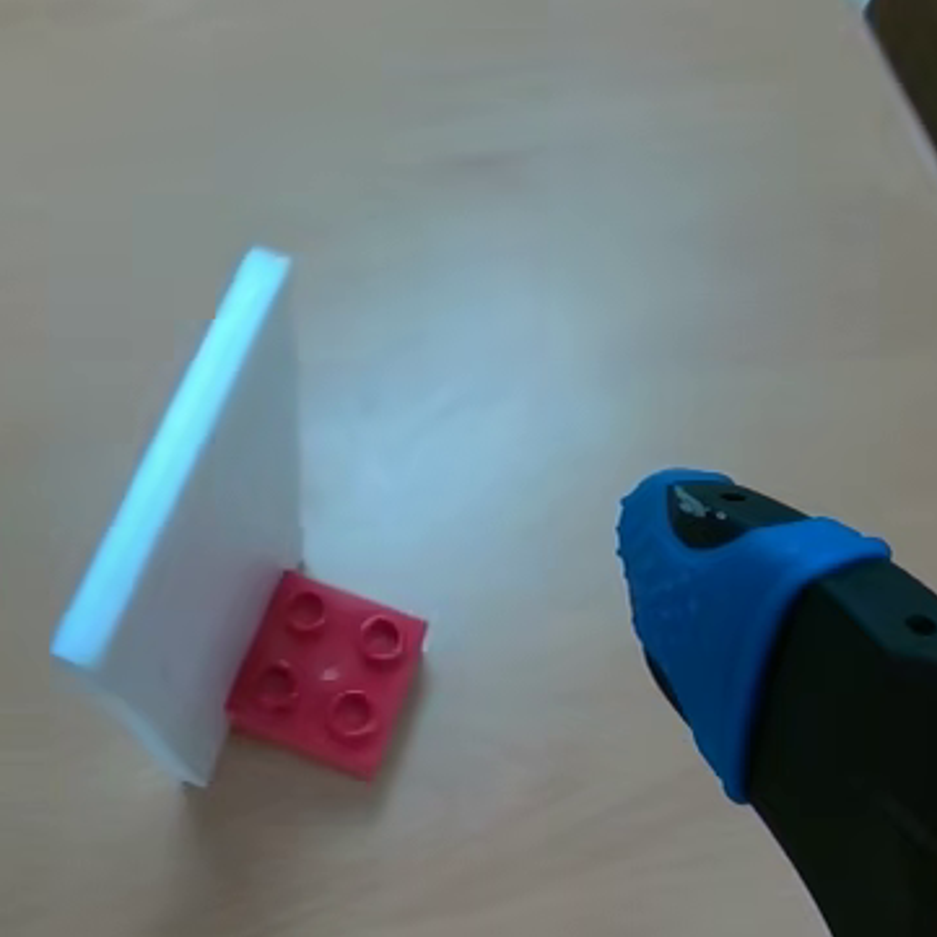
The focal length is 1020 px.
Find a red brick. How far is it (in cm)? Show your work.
Location: (333, 676)
Edge pixels: (297, 752), (357, 594)
Apparent size = √((357 - 297)² + (752 - 594)²) = 169 px
True size ≈ 3.4 cm
Depth = focal length × true size / apparent size = 1020 × 3.4 / 169 = 20.5 cm
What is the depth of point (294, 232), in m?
0.27
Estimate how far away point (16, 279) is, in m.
0.26
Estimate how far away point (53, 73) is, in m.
0.29
